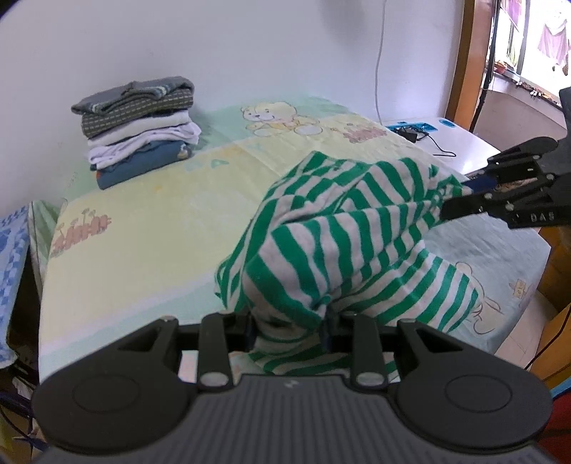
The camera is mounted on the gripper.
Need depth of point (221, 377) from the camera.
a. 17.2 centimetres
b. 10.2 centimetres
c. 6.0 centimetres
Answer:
c.
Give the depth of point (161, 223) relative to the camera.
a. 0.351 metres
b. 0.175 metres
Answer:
a.
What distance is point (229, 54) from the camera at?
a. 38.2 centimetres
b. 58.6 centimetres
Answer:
b.
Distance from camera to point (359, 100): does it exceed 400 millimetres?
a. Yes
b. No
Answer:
a.
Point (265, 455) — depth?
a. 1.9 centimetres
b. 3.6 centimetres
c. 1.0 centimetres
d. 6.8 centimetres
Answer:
b.
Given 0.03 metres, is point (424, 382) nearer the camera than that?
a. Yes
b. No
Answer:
b.
